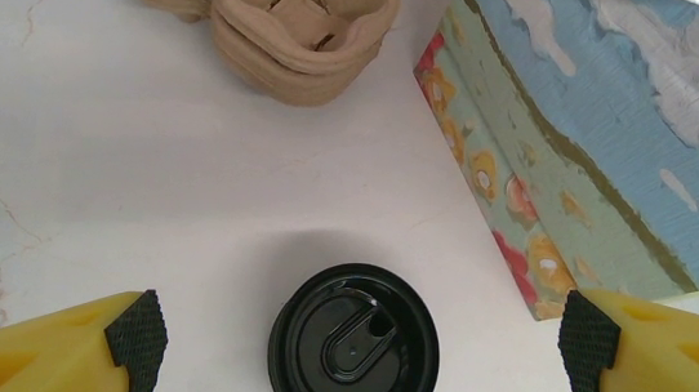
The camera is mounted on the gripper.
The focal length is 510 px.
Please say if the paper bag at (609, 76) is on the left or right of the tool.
right
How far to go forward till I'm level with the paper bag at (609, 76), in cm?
14.3
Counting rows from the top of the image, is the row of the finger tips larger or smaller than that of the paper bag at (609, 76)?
larger
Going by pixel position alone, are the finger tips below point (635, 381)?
no
